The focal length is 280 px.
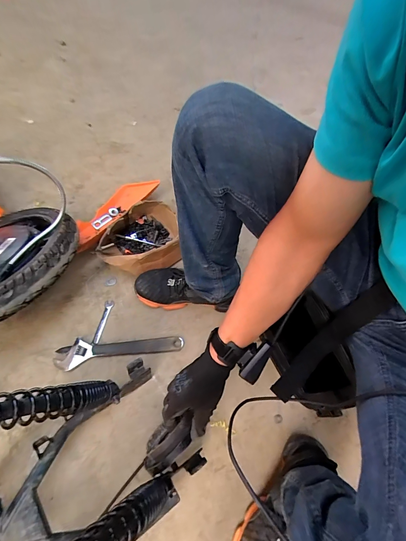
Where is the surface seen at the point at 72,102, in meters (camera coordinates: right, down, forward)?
(-0.516, -0.661, 1.102)

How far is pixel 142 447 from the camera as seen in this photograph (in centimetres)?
59.4

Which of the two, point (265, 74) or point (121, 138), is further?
point (265, 74)

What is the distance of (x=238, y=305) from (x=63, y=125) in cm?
99.9

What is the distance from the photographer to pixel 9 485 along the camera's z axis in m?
0.54

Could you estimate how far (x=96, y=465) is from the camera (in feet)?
1.85

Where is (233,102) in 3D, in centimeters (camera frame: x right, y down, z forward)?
(3.5, -19.1, 31.8)

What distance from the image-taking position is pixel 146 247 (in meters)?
0.79

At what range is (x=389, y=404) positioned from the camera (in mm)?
324

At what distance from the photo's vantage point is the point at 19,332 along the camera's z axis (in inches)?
26.85

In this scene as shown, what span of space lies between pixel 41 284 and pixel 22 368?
9.51 inches

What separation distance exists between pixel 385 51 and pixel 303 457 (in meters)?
0.59

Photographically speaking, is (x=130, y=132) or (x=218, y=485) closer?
(x=218, y=485)

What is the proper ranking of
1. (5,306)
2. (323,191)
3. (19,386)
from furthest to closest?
(19,386) > (5,306) > (323,191)

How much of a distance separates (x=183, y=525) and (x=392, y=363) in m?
0.49

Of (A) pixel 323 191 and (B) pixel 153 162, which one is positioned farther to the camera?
(B) pixel 153 162

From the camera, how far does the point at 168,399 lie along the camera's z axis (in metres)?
0.47

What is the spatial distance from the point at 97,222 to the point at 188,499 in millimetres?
703

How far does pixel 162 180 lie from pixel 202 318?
485 millimetres

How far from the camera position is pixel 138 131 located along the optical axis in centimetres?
103.4

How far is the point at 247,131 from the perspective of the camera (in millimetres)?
317

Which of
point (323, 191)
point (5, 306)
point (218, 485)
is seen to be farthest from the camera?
point (218, 485)

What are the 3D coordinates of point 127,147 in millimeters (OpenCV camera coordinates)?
(-260, -425, 961)
